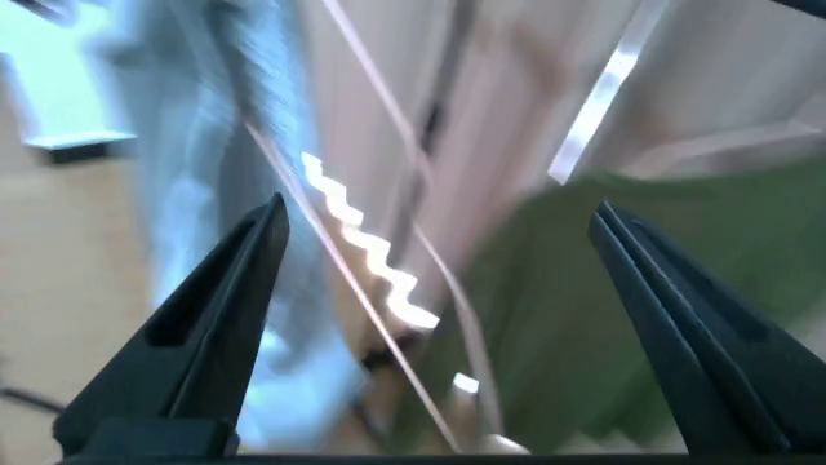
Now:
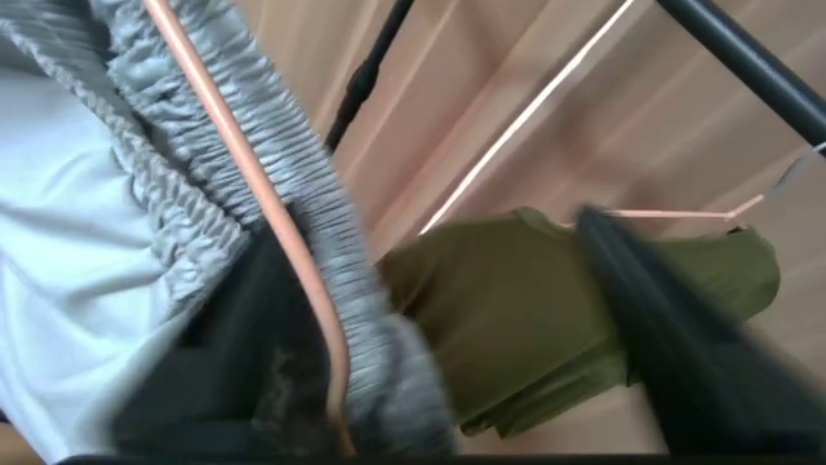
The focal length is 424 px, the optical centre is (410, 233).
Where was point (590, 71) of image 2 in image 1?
[637, 55]
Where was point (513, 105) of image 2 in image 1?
[571, 108]
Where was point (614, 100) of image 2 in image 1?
[669, 73]
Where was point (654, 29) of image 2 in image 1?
out of view
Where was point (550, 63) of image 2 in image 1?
[597, 60]
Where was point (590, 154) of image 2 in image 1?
[659, 132]
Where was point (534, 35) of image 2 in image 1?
[576, 39]
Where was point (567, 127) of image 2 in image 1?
[628, 112]
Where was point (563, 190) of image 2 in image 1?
[641, 175]
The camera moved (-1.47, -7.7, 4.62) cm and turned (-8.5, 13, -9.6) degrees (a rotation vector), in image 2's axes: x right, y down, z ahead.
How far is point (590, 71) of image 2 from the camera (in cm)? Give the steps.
In image 1: (637, 55)
Lens distortion: small
Without the rotation = (637, 55) rotated by (8.5, -13, 9.6) degrees = (565, 31)
Parallax in y = 31 - 71 = -40 px
Pixels from centre = 31 - 233 = -202 px
Depth = (focal length × move down - pixels from centre × move ahead) / parallax = (424 × (-7.7) - (-202) × 4.62) / (-40) = (-3264.8 - (-933.24)) / (-40) = -2331.56 / (-40) = 58.3 cm
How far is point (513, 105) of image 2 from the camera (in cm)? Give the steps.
In image 1: (571, 108)
Lens distortion: small
Without the rotation = (571, 108) rotated by (8.5, -13, 9.6) degrees = (497, 68)
Parallax in y = 68 - 105 = -37 px
Pixels from centre = 68 - 233 = -165 px
Depth = (focal length × move down - pixels from centre × move ahead) / parallax = (424 × (-7.7) - (-165) × 4.62) / (-37) = (-3264.8 - (-762.3)) / (-37) = -2502.5 / (-37) = 67.6 cm
